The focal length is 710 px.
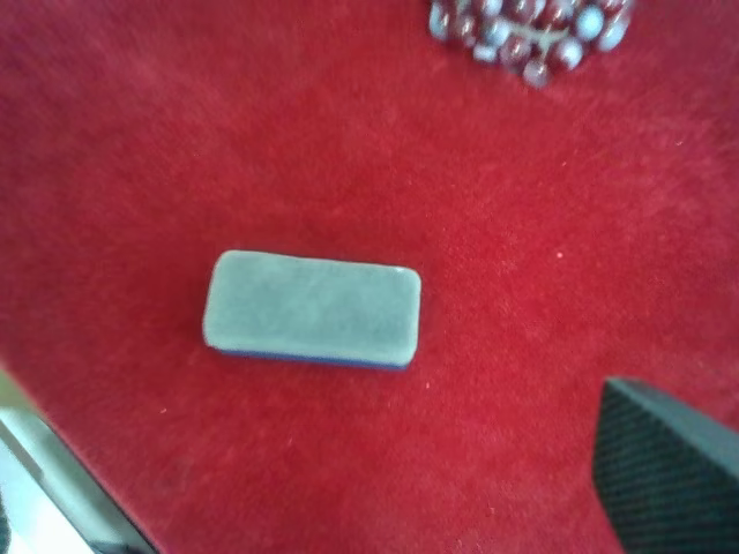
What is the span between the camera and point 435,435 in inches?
14.66

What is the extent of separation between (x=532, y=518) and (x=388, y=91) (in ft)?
0.872

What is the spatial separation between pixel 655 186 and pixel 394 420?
20.7 cm

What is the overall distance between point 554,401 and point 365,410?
0.101m

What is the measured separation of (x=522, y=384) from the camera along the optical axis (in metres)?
0.381

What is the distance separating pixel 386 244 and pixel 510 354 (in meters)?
0.095

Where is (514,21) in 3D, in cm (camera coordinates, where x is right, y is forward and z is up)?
(8.3, 43.1, 16.4)

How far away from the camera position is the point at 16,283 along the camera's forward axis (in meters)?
0.409

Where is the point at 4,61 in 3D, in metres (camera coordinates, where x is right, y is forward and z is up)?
(-0.241, 0.463, 0.150)

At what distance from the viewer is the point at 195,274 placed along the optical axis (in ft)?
1.339

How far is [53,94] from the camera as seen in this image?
0.453 m

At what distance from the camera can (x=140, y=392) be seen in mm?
385

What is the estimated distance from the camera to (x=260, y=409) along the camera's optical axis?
38.0cm

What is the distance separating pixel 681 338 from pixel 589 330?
49 mm

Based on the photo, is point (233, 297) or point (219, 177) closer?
point (233, 297)

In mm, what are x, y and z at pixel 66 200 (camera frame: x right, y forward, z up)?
(-185, 427, 55)

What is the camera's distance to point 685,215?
16.27 inches

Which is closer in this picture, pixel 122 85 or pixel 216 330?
pixel 216 330

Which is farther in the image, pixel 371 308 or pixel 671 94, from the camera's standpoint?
pixel 671 94

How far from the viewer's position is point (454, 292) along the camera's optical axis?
400 millimetres

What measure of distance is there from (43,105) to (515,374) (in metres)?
0.335
